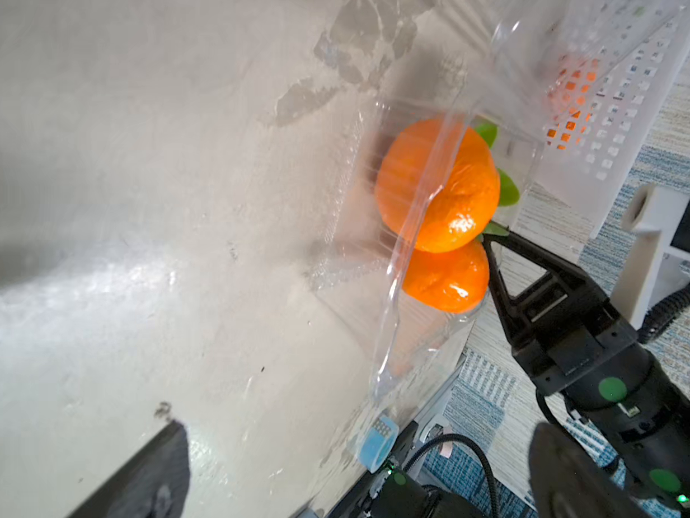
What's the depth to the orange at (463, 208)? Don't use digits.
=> Eighteen centimetres
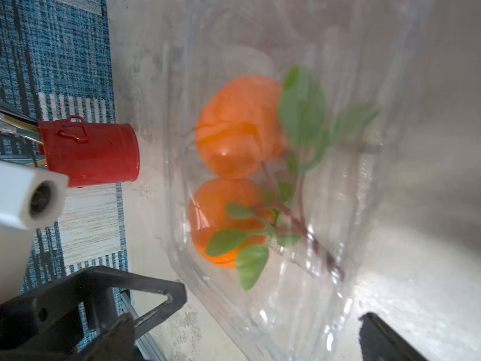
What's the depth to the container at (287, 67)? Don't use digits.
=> Seventeen centimetres
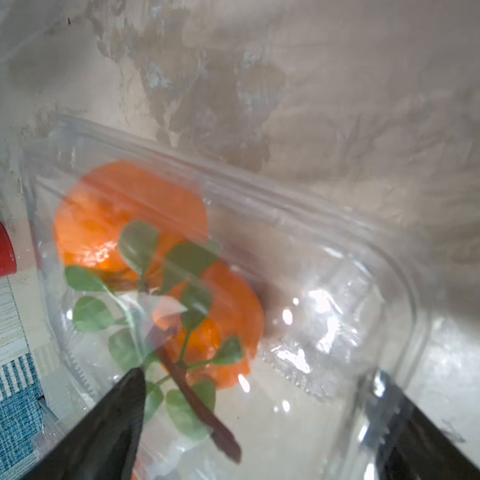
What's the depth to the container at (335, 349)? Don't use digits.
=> Fourteen centimetres
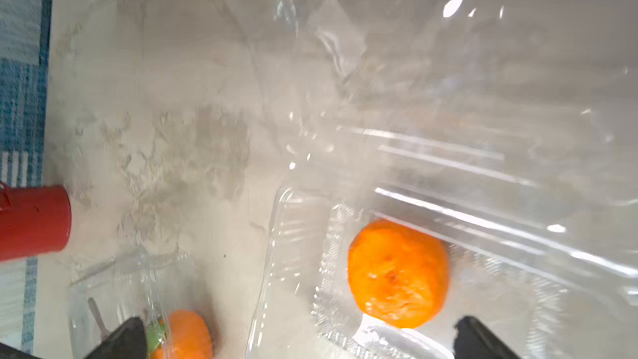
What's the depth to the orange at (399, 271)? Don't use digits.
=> Eighteen centimetres
